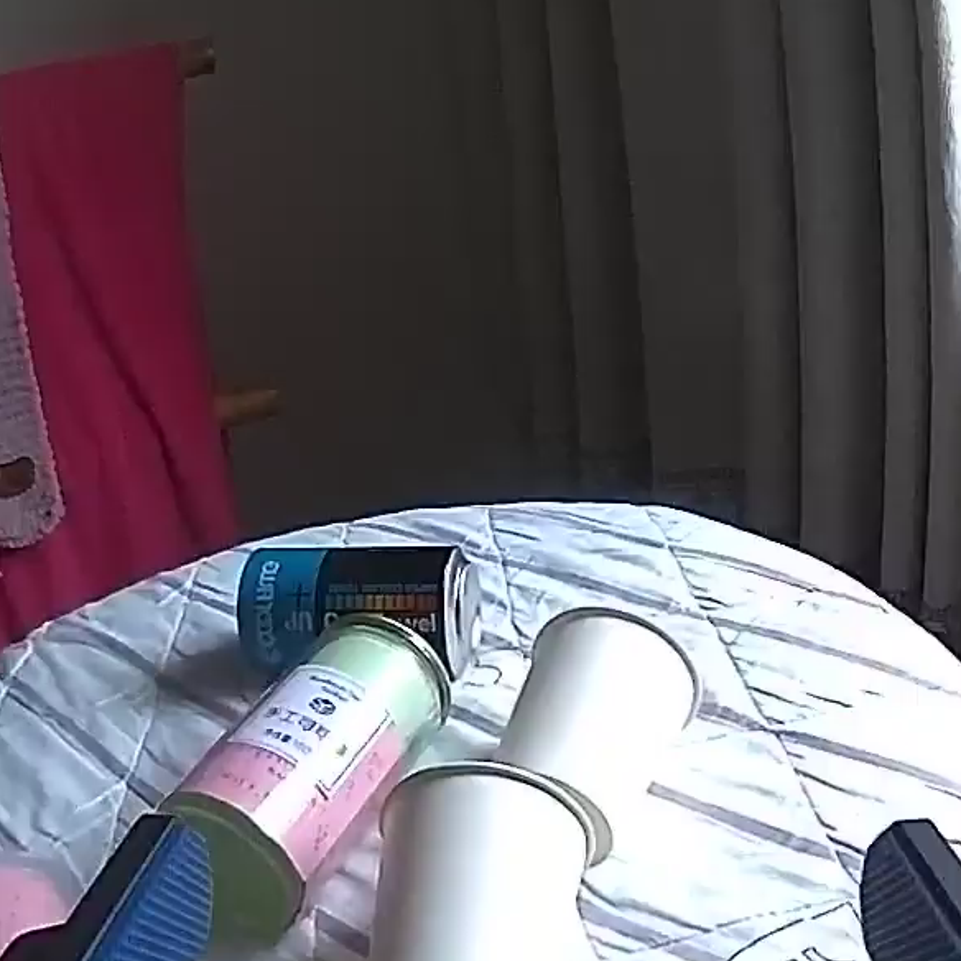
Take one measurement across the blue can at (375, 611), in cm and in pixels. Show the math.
Real span ~ 11.7 cm
Endpoints: (237, 610), (472, 613)
Span in pixels = sqrt((472 - 237)**2 + (613 - 610)**2) = 235 px
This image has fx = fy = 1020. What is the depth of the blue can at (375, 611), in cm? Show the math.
Depth = focal length * real span / span in pixels = 1020 * 11.7 / 235 = 50.8 cm
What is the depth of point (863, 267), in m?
0.910
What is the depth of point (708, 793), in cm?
39.8
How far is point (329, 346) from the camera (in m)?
1.560
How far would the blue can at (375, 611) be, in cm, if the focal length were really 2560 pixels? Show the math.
Depth = focal length * real span / span in pixels = 2560 * 11.7 / 235 = 127.5 cm
